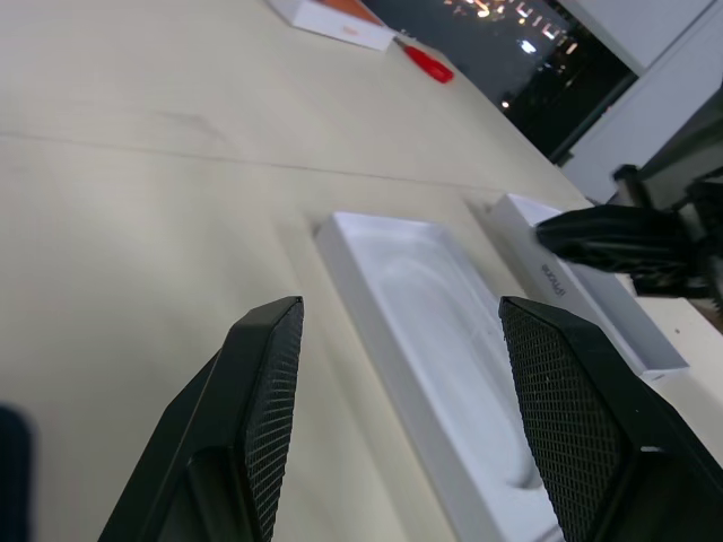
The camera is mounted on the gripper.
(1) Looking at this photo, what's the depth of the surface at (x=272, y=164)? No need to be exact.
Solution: 0.27 m
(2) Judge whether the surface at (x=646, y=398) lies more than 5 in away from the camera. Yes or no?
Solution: no
